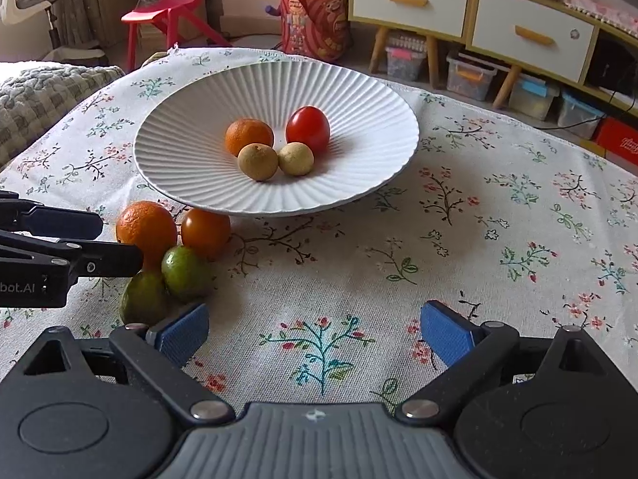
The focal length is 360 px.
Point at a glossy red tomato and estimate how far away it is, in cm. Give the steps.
Pixel: (307, 125)
Edges: (289, 119), (329, 137)
Span in the image = sqrt((329 - 289)^2 + (137 - 119)^2) = 44 px
Physical span ≈ 3.2 cm
Depth = focal length * physical span / span in the image = 360 * 3.2 / 44 = 26.2 cm
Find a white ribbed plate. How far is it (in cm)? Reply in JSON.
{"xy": [182, 156], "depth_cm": 24.5}
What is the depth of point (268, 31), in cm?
144.6
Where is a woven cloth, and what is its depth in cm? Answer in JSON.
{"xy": [502, 221], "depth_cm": 23.7}
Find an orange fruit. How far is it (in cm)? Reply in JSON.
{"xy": [147, 225], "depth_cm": 18.7}
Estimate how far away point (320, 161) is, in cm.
26.2
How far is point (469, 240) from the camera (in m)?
0.223
